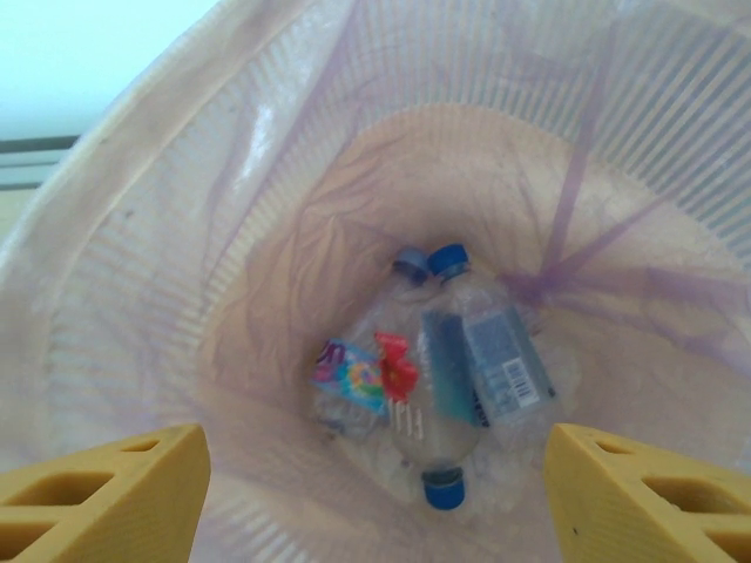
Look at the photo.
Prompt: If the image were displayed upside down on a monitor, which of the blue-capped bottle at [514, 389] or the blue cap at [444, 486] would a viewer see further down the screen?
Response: the blue-capped bottle

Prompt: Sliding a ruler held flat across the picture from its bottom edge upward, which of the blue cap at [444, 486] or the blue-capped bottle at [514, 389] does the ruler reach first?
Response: the blue cap

